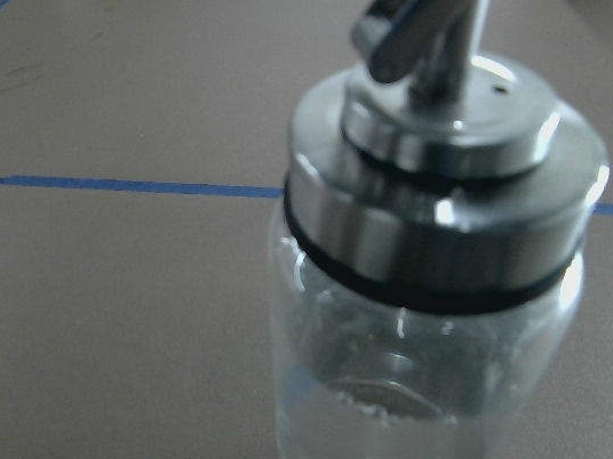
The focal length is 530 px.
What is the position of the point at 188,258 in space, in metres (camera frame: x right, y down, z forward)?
(-0.065, 0.016, 0.289)

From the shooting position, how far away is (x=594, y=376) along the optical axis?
0.805ft

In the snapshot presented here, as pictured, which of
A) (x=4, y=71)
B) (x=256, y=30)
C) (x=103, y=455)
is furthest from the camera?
(x=256, y=30)

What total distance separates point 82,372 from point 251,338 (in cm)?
7.7

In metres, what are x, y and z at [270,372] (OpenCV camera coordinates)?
(-0.016, 0.065, 0.239)

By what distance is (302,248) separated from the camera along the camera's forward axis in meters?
0.09

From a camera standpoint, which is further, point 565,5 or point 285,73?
point 565,5

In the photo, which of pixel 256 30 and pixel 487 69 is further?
pixel 256 30

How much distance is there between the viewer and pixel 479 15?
7.5 cm

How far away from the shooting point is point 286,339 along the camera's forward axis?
12.9cm

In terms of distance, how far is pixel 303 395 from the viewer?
0.421 feet

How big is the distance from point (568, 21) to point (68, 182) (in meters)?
0.52

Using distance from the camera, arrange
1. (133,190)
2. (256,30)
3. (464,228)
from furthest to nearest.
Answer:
(256,30) > (133,190) > (464,228)

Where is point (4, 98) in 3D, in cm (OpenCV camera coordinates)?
(-23.6, -10.2, 40.5)

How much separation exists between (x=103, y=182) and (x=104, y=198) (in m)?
0.02

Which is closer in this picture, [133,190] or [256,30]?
[133,190]

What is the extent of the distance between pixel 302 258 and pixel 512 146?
44mm

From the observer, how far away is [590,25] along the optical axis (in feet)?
1.80

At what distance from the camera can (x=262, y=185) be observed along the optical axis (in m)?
0.34

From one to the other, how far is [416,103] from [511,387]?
10.9cm

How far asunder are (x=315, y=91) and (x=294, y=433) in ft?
0.31

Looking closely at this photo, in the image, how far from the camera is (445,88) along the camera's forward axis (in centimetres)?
8.1

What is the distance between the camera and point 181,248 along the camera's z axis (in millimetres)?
295
